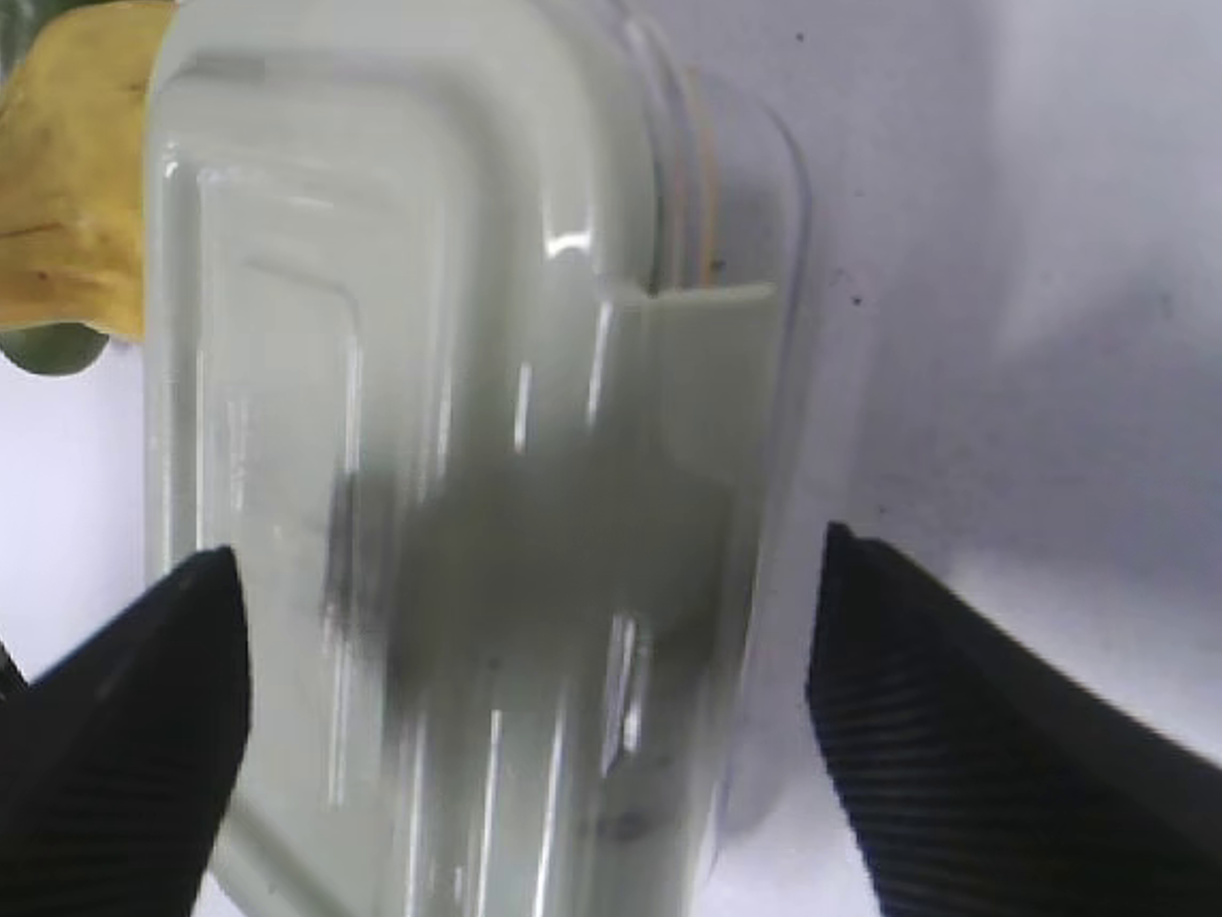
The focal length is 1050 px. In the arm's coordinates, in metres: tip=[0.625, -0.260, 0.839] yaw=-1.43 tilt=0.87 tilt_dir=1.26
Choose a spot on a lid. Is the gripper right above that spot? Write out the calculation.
Lid: pixel (475, 458)
Spot straight below the gripper: (533, 617)
Error right in the image ≈ 0.009 m (measured parallel to the ground, though from here the point appears left of the landing spot)
Error up in the image ≈ 0.021 m
Image right, in the arm's axes = (cos(yaw), sin(yaw)) = (cos(-1.43), sin(-1.43)) = (0.140, -0.990)
Image up, in the arm's axes = (-sin(yaw), cos(yaw)) = (0.990, 0.140)
Move = error right × image right + error up × image up = 0.009 × (0.140, -0.990) + 0.021 × (0.990, 0.140) = (0.022, -0.006) m
New position = tip + move = (0.625, -0.260) + (0.022, -0.006) = (0.647, -0.266) m
Distance to move = √(0.022² + (-0.006)²) = 0.023 m
Lined up (within 0.02 m)? 0.023 ≥ 0.02, so no
